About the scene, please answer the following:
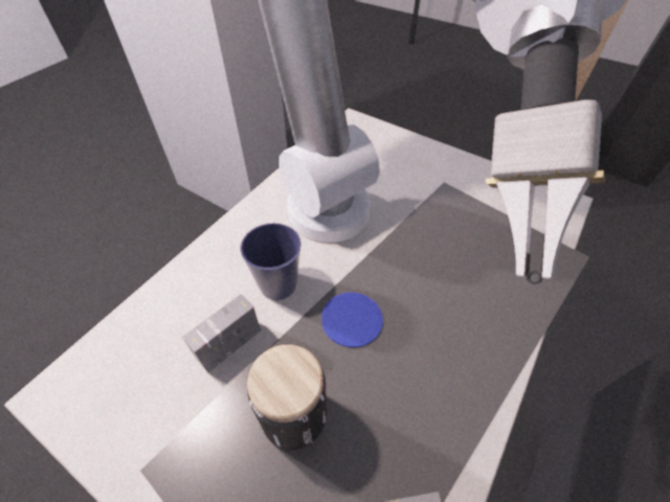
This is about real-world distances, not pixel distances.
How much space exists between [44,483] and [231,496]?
1226 mm

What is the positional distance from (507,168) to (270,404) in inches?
12.91

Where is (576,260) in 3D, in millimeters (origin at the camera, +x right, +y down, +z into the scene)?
(393, 16, 638)

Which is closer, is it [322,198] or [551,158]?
[551,158]

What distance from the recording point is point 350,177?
1.920ft

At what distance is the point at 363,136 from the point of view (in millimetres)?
597

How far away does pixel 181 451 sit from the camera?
18.00 inches

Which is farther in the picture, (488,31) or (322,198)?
(322,198)

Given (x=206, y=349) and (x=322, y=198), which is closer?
(x=206, y=349)

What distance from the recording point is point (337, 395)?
49.9 centimetres

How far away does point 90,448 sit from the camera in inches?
18.07

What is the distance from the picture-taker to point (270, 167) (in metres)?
1.78

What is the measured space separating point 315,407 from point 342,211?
1.123ft

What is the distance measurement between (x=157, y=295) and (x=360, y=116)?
0.58m

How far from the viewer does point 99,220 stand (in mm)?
1939

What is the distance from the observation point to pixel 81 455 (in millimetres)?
454

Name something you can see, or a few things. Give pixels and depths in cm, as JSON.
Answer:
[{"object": "jar", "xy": [288, 396], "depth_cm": 37.8}, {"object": "cup", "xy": [272, 253], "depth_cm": 59.3}, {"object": "box", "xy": [223, 333], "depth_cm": 48.6}, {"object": "coaster", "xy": [352, 319], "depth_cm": 56.3}]

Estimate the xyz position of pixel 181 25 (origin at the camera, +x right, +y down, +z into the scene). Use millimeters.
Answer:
(-501, -737, 1282)
